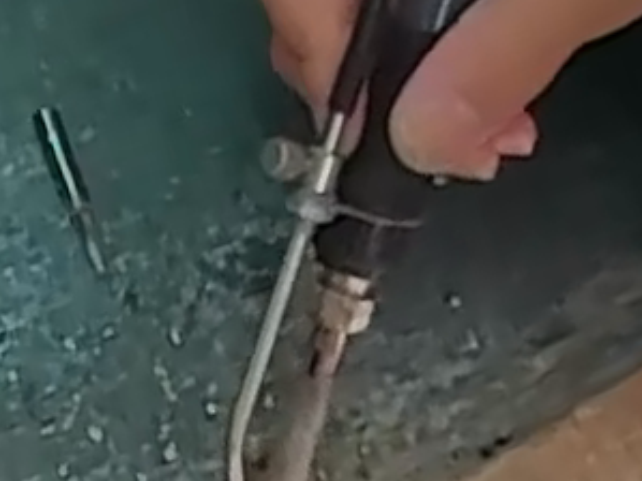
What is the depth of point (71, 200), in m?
0.329
